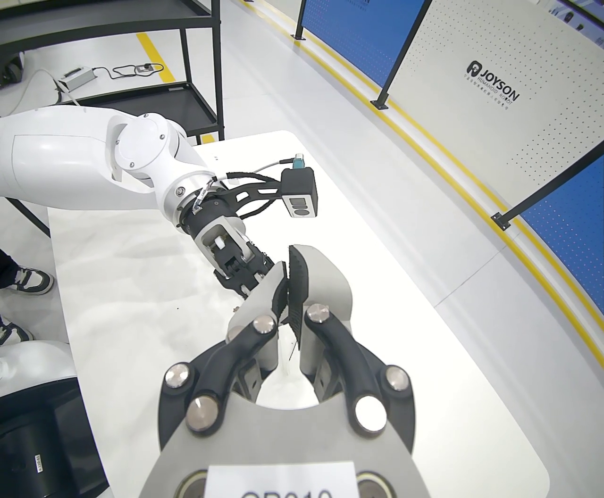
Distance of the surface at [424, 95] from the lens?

1.83 metres

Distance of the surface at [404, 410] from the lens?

0.06 metres

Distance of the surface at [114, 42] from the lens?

2.07 metres

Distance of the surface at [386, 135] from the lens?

1.93 metres

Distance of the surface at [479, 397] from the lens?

0.38 metres

